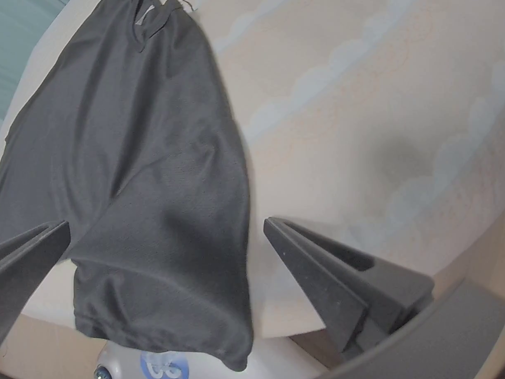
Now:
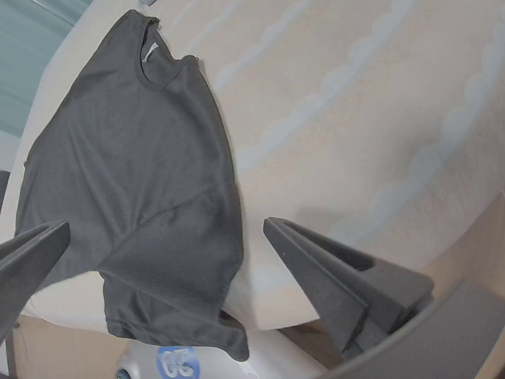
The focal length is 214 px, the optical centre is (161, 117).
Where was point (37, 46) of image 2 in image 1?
[28, 24]
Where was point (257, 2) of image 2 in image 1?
out of view
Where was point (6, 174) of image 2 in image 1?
out of view
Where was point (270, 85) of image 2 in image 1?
[298, 33]
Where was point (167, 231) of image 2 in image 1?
[164, 211]
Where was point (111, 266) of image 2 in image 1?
[89, 256]
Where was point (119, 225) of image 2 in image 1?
[101, 205]
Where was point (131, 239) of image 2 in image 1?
[116, 223]
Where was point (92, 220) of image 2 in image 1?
[71, 199]
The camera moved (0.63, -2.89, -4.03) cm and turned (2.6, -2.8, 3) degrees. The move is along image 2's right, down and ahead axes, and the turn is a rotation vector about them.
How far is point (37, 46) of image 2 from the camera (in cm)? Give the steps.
Same point in image 1: (28, 24)
Lens distortion: too large to triangulate
Depth by eye ≈ 162.2 cm
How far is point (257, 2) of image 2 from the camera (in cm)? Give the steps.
Same point in image 1: out of view, so can't triangulate
Depth by eye ≈ 20.3 cm
